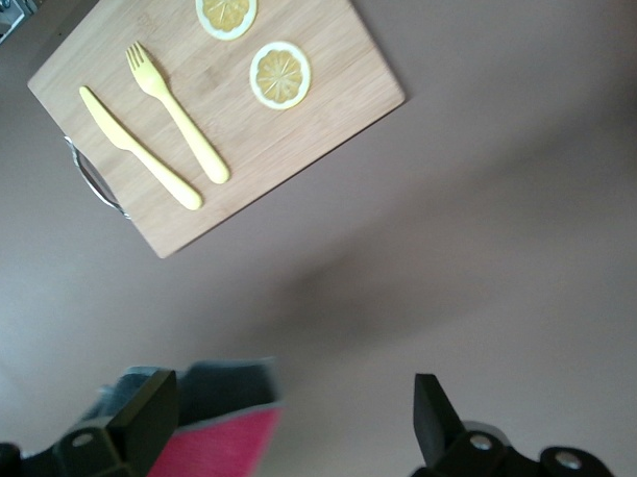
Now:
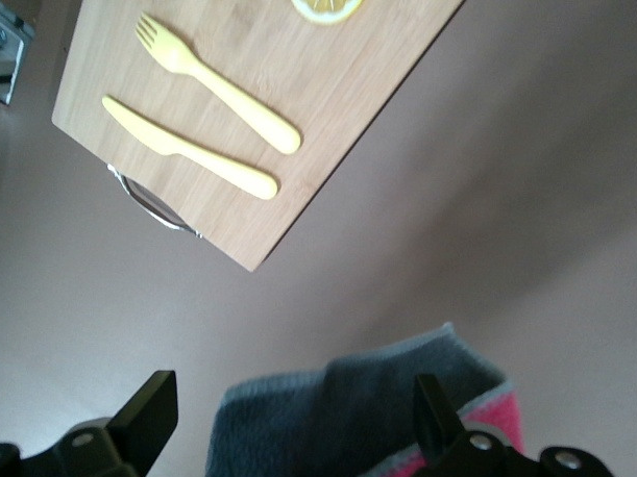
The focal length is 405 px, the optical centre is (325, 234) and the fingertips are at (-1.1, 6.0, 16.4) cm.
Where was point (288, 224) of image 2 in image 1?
[201, 233]
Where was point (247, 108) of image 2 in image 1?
[195, 140]
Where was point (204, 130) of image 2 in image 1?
[157, 142]
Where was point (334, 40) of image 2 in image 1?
[272, 119]
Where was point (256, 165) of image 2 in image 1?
[190, 182]
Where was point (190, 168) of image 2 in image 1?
[136, 165]
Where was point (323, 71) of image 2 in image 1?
[259, 136]
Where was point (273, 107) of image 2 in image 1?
[215, 147]
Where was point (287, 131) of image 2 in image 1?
[220, 167]
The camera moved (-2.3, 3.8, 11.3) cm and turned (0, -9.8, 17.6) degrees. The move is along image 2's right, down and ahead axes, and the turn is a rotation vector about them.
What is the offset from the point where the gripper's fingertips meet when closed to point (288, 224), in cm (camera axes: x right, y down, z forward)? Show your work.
In image 1: (201, 233)
Lens distortion: small
With the camera's turn undone = (201, 233) rotated by (0, 9.8, -17.6) degrees = (278, 259)
Shift in y = 259 − 224 = 35 px
Pixels from centre = 259 − 234 = 25 px
Depth = (focal length × move down − pixels from centre × move ahead) / shift = (405 × 3.8 − 25 × 11.3) / 35 = (1539 − 282.5) / 35 = 1256.5 / 35 = 35.9 cm
Right of the camera = (x − centre x) × depth / focal length = (288 − 325) × 35.9 / 405 = -3.3 cm
Down from the camera = (y − centre y) × depth / focal length = (224 − 234) × 35.9 / 405 = -0.9 cm
Offset = (right, down, depth) − fingertips = (-3.3, -0.9, 35.9) − (-1.1, 6.0, 16.4) = (-2.2, -6.9, 19.5) cm
Is that point where the fingertips would close? no
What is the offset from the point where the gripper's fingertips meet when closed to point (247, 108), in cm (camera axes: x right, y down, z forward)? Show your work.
In image 1: (195, 140)
Lens distortion: small
With the camera's turn undone = (195, 140) rotated by (0, 9.8, -17.6) degrees = (246, 176)
Shift in y = 176 − 108 = 68 px
Pixels from centre = 176 − 234 = -58 px
Depth = (focal length × move down − pixels from centre × move ahead) / shift = (405 × 3.8 − (-58) × 11.3) / 68 = (1539 − (-655.4)) / 68 = 2194.4 / 68 = 32.3 cm
Right of the camera = (x − centre x) × depth / focal length = (247 − 325) × 32.3 / 405 = -6.2 cm
Down from the camera = (y − centre y) × depth / focal length = (108 − 234) × 32.3 / 405 = -10.0 cm
Offset = (right, down, depth) − fingertips = (-6.2, -10.0, 32.3) − (-1.1, 6.0, 16.4) = (-5.1, -16.0, 15.9) cm
Is that point where the fingertips would close? no
